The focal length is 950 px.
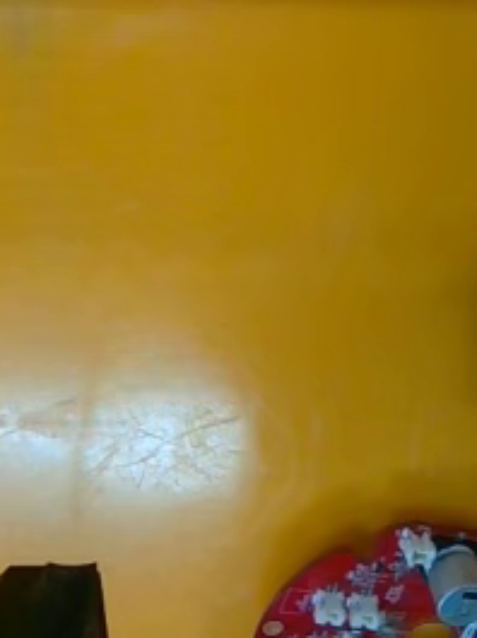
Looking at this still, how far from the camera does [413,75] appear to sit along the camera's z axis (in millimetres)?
223

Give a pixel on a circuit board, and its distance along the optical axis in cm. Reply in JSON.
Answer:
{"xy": [408, 615], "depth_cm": 29.4}

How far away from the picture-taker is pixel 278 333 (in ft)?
0.861

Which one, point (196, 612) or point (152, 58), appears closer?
point (152, 58)

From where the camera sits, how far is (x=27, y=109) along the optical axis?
0.234 m

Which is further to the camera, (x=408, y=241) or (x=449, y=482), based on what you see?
(x=449, y=482)

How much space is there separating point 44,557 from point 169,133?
0.143 m

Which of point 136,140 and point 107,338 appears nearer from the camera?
point 136,140

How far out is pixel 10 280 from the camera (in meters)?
0.259

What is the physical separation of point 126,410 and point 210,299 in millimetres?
43

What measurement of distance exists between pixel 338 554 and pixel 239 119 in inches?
5.20

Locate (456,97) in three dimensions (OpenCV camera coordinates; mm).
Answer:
(54, -54, 225)

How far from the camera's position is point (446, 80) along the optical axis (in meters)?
0.223

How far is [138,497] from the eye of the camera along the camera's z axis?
0.294m

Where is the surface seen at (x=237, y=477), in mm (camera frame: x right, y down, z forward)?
(0, 45, 288)

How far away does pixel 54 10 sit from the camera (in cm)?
22.1

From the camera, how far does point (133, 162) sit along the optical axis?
240mm
